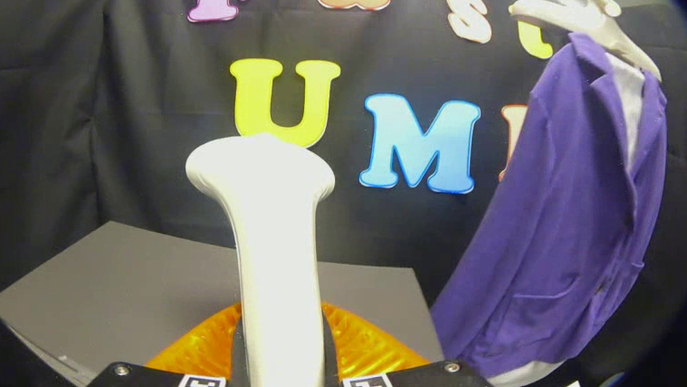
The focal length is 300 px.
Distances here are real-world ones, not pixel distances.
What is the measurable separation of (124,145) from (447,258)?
1132 mm

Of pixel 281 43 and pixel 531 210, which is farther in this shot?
pixel 281 43

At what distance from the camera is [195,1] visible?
2.113ft

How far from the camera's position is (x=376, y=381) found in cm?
7.0

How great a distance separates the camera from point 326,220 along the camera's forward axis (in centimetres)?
92.0

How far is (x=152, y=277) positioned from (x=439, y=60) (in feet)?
3.075

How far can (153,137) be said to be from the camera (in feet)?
2.378

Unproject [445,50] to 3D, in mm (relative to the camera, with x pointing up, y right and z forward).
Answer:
(489, 340, 781)

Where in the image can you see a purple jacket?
[567,221]

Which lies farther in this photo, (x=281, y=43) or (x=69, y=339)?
(x=281, y=43)

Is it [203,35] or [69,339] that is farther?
[203,35]

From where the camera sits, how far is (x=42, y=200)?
0.487 metres

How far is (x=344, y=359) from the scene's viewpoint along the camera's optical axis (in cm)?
9.1

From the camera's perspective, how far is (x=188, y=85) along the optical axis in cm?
72.2

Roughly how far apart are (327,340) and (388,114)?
813 millimetres

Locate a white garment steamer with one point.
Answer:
(278, 266)

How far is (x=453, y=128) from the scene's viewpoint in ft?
2.776

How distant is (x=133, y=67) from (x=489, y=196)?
1.210m

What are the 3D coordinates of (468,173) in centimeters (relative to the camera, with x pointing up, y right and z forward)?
(6.6, 40.3, 89.2)

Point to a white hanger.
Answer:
(588,22)
